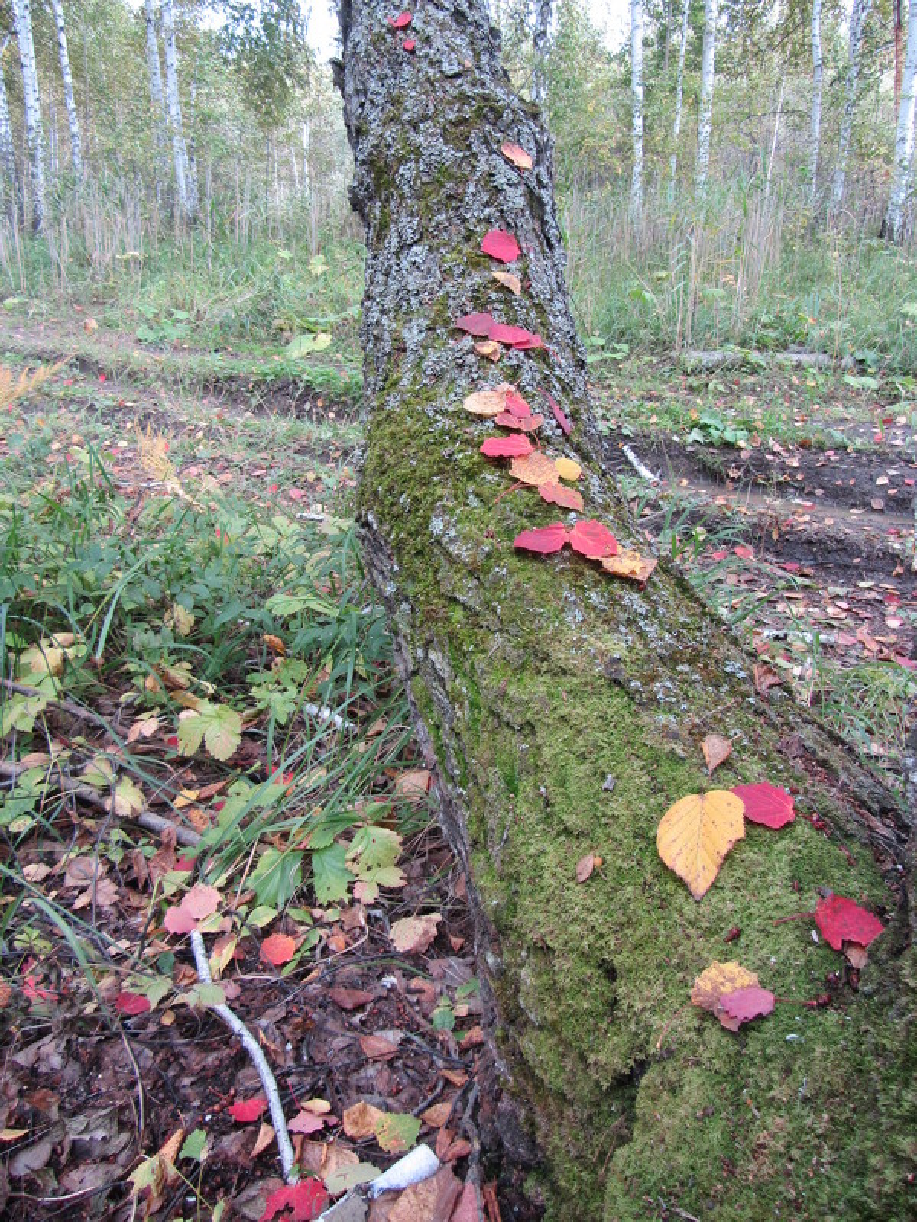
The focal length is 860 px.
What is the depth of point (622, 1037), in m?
0.574
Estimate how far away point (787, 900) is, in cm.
58.6
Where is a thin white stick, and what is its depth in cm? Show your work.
Position in the image: (255, 1057)
Edge pixels: (194, 929), (298, 1176)
Span in the image = sqrt((298 - 194)^2 + (1176 - 929)^2) = 268 px
Real span: about 25.9 cm
Distance = focal length * real span / span in the image = 860 * 25.9 / 268 = 83.1 cm
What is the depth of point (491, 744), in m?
0.765
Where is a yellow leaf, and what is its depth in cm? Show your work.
Position in the image: (700, 836)
Edge pixels: (679, 877), (723, 790)
Span in the image = sqrt((723 - 679)^2 + (877 - 790)^2) = 97 px
Real span: about 7.1 cm
Distance = focal length * real span / span in the image = 860 * 7.1 / 97 = 62.9 cm
